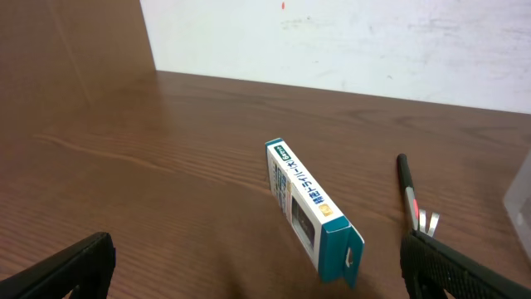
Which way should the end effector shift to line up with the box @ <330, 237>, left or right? right
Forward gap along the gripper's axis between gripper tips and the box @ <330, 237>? approximately 86 millimeters
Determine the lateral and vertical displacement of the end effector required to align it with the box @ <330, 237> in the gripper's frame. 49 millimeters to the right; 80 millimeters down
